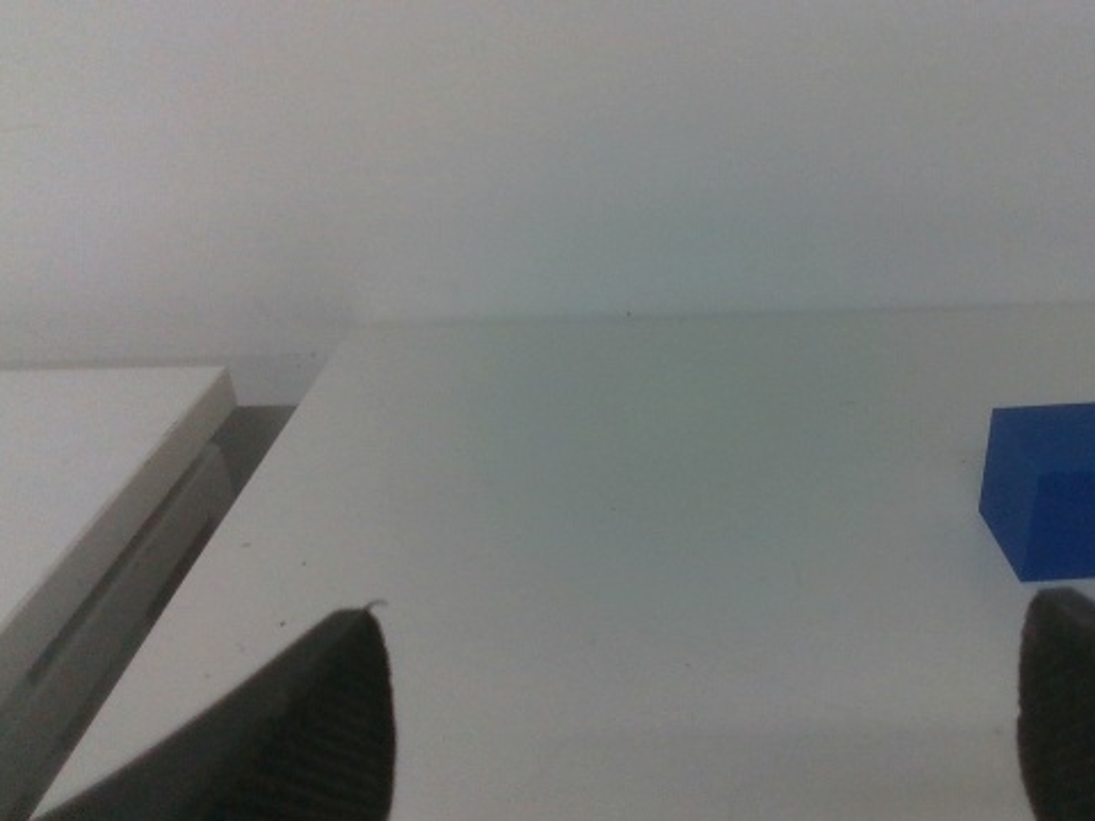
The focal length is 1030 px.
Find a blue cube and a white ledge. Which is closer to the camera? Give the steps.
Blue cube: at (1075, 489), depth: about 38.1 cm
White ledge: at (78, 502), depth: about 46.8 cm
Compare the depths: 38.1 < 46.8
Closer: blue cube
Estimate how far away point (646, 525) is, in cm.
44.2
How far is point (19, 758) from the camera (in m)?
0.39
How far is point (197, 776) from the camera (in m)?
0.08
